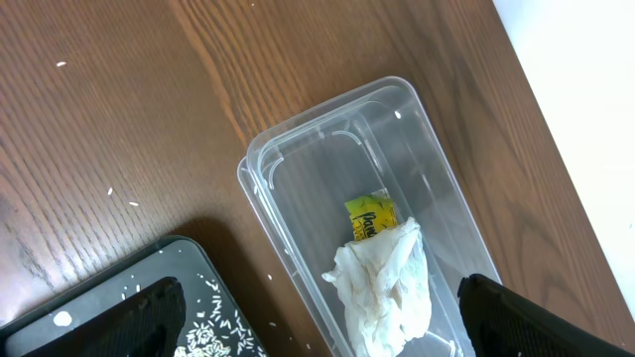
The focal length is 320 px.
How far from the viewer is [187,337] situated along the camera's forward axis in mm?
284

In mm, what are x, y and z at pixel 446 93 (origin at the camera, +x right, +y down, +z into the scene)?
(149, -100, 373)

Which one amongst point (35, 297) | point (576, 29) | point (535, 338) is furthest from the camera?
point (576, 29)

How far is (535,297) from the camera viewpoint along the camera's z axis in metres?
0.40

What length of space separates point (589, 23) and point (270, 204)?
37.2 cm

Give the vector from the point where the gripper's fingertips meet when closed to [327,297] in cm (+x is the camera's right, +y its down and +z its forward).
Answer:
(1.0, 8.4, 22.8)

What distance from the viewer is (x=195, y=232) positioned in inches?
11.56

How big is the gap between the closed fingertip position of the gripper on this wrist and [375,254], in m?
0.21

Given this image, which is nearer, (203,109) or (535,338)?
(535,338)

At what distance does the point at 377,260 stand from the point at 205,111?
0.693 ft

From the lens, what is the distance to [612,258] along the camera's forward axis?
0.42 m

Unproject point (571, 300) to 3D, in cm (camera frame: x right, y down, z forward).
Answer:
(32.6, 15.7, 41.1)

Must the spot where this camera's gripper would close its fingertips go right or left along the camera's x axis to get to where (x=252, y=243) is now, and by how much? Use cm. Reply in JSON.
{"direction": "left", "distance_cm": 6.2}

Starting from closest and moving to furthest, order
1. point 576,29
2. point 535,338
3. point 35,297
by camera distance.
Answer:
point 535,338 → point 35,297 → point 576,29

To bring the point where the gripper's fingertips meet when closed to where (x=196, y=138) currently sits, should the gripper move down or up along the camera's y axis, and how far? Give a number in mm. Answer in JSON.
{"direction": "up", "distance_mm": 72}

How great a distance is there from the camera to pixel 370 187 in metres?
0.34

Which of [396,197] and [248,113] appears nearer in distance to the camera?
[248,113]

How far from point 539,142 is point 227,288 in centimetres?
41.1

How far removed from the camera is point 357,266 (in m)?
0.30

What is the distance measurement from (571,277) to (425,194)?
9.58 inches

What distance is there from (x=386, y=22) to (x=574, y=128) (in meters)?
0.26

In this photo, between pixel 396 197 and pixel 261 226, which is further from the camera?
pixel 396 197

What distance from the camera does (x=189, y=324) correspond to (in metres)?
0.28

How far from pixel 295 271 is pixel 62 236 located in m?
0.20

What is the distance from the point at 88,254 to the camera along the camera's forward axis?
0.27 metres

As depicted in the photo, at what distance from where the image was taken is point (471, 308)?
0.08m

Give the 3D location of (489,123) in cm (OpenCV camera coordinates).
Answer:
(20.7, -6.8, 38.9)
